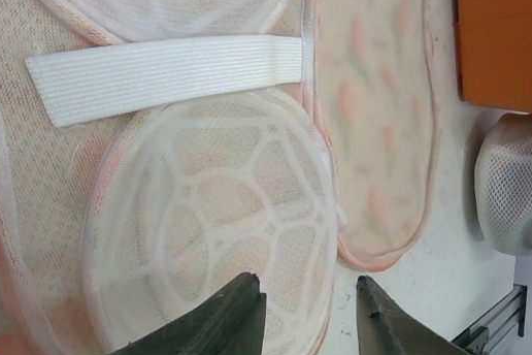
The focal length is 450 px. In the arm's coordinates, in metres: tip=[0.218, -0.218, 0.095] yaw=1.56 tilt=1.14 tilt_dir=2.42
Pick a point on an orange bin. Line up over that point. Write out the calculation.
Orange bin: at (526, 72)
Where the gripper would land: (165, 257)
Offset right in the image ≈ 0.317 m
Offset up in the image ≈ 0.126 m
Image right, in the arm's axes = (cos(yaw), sin(yaw)) = (cos(1.56), sin(1.56)) = (0.011, 1.000)
Image up, in the arm's axes = (-sin(yaw), cos(yaw)) = (-1.000, 0.011)
Move = offset right * image right + offset up * image up = 0.317 * (0.011, 1.000) + 0.126 * (-1.000, 0.011) = (-0.123, 0.318) m
Target = tip + move = (0.218, -0.218) + (-0.123, 0.318) = (0.095, 0.100) m
Length of the move = sqrt((-0.123)^2 + 0.318^2) = 0.341 m
Lined up before the move (within 0.02 m)? 0.341 >= 0.02, so no
